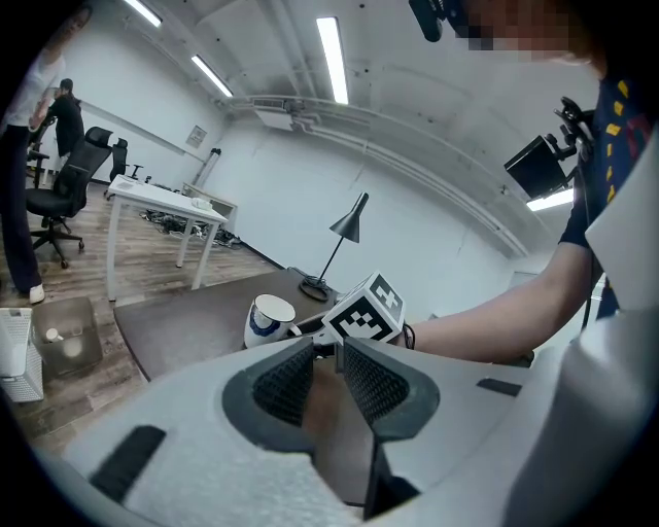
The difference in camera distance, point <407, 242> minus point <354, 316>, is 2.53 metres.
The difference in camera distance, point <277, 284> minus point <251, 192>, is -2.62 metres.
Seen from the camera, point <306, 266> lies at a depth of 3.03 metres.
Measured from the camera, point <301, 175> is 2.99 metres away.
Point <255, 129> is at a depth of 3.13 metres.
